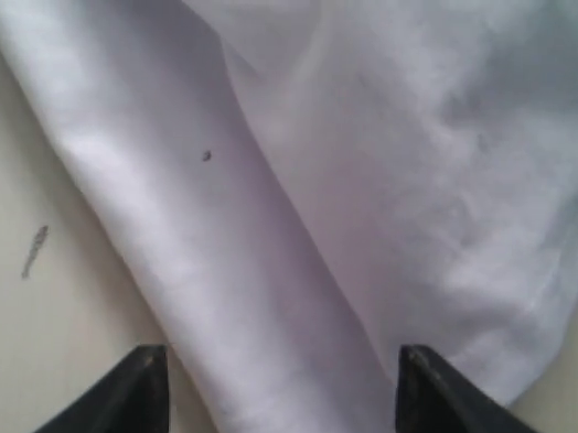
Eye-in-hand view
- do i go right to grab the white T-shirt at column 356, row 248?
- Yes.
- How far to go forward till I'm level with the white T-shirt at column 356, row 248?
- 1.3 inches.
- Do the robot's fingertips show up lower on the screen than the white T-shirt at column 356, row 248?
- Yes.
